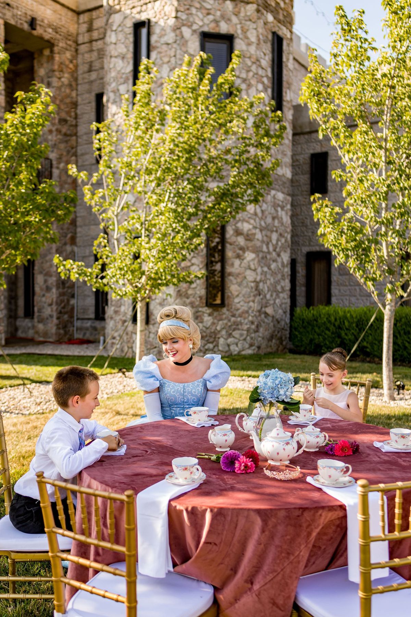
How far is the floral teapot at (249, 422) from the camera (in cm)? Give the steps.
Edge pixels: (258, 404), (247, 434)
Actual size ≈ 18.0 cm
Apparent size = √((258 - 247)² + (434 - 404)²) = 32 px
Focal length ≈ 540 px
Depth = focal length × actual size / apparent size = 540 × 18.0 / 32 = 303.8 cm
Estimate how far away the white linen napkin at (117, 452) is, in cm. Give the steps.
Edge pixels: (103, 454), (126, 446)
Actual size ≈ 12.7 cm
Apparent size = √((126 - 103)² + (454 - 446)²) = 24 px
Depth = focal length × actual size / apparent size = 540 × 12.7 / 24 = 285.8 cm
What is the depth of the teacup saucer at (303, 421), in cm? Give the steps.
Edge pixels: (288, 420), (317, 419)
Actual size ≈ 19.5 cm
Apparent size = √((317 - 288)² + (420 - 419)²) = 29 px
Depth = focal length × actual size / apparent size = 540 × 19.5 / 29 = 363.1 cm
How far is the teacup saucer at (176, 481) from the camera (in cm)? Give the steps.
Edge pixels: (164, 478), (205, 478)
Actual size ≈ 17.5 cm
Apparent size = 205 - 164 = 41 px
Depth = focal length × actual size / apparent size = 540 × 17.5 / 41 = 230.5 cm
